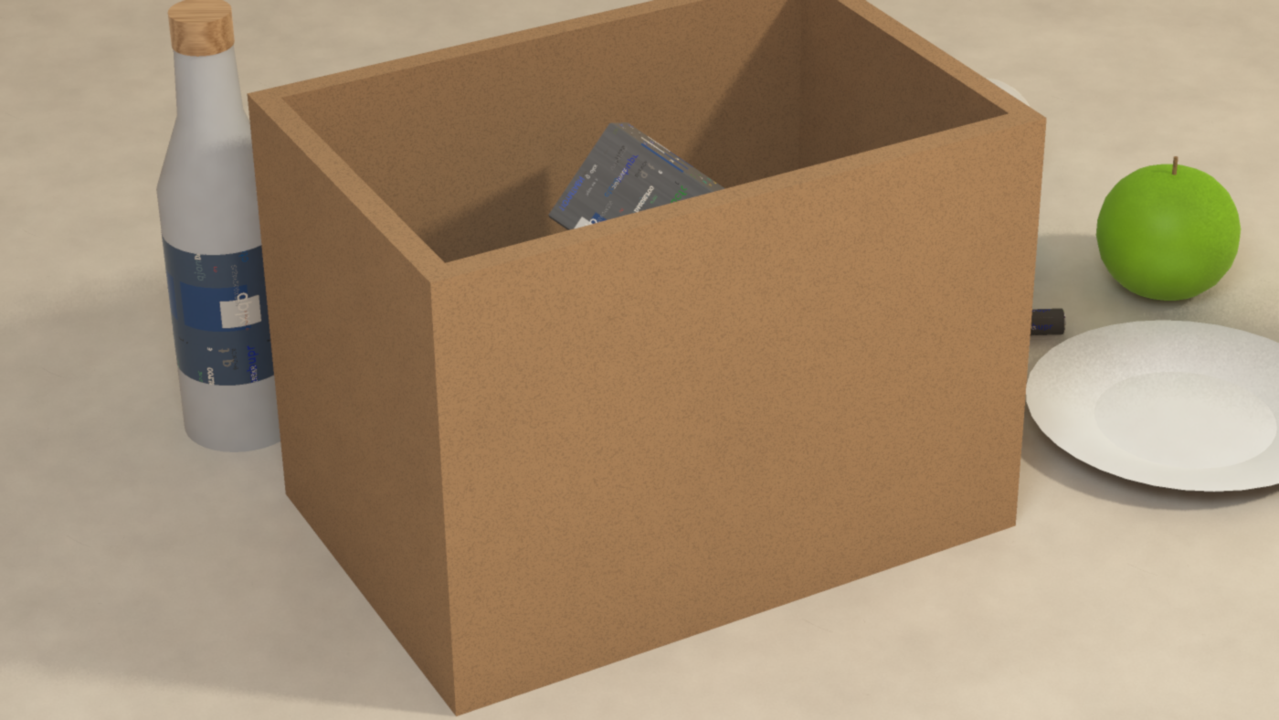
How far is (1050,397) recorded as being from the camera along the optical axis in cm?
137.2

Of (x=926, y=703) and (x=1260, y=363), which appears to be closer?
(x=926, y=703)

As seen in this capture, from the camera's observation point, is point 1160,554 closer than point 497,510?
No

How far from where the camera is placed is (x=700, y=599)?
121.4cm

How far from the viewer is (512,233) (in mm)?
1304

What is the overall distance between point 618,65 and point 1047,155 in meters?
0.431

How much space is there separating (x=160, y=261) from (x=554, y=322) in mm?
494

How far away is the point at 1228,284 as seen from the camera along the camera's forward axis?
4.902ft

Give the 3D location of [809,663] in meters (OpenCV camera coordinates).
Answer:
(0.077, 0.137, 1.204)

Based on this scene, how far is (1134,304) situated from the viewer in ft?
4.843

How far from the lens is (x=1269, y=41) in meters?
1.771

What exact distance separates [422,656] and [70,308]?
0.398m

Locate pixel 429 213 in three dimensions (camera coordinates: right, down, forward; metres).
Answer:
(-0.100, -0.070, 1.275)

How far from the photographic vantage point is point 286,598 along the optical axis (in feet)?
4.102

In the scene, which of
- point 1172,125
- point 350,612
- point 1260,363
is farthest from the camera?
point 1172,125

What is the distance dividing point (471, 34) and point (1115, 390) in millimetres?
591

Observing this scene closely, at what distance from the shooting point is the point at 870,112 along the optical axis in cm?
129.3
